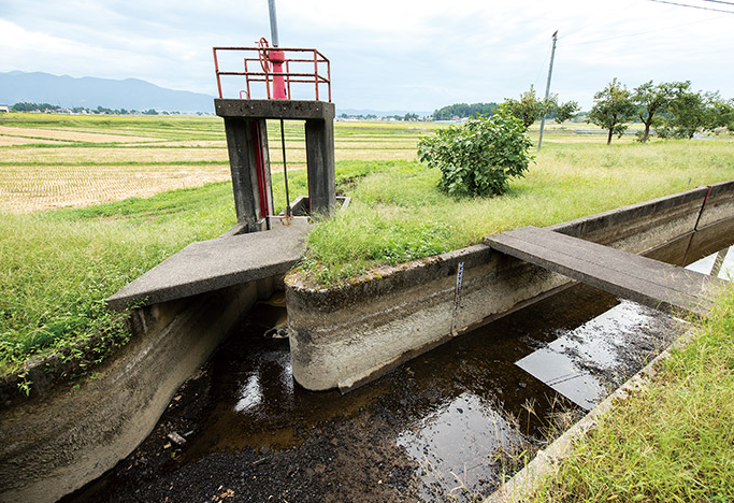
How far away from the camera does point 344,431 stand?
3910mm

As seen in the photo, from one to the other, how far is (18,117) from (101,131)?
76.1 ft

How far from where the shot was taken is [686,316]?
11.6 ft

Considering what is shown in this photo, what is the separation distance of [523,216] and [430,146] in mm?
4315

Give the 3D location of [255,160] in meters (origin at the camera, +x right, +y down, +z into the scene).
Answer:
(-2.08, -1.70, 6.38)

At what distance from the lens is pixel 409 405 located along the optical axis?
427 centimetres

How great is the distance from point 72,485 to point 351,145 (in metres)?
34.3

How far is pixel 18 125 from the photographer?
46367mm

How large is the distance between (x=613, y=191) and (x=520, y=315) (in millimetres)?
5593

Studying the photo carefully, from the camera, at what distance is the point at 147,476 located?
3.50 m

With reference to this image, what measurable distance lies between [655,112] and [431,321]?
29.1 m

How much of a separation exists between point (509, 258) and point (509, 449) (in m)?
3.06

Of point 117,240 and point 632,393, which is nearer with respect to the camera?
point 632,393

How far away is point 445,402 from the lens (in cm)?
435

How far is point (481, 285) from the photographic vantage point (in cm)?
556

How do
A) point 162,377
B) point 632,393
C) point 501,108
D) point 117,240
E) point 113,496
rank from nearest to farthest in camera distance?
point 632,393, point 113,496, point 162,377, point 117,240, point 501,108

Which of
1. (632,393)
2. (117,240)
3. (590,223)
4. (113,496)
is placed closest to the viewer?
(632,393)

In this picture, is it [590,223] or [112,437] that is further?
[590,223]

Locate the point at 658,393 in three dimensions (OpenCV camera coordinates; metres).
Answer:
(2.24, 1.09, 2.61)

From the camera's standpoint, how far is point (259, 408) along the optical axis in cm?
429

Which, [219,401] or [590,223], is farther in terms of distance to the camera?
[590,223]

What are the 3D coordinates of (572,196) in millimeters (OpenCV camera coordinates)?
(5211, -1407, 8608)

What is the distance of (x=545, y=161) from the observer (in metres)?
14.9
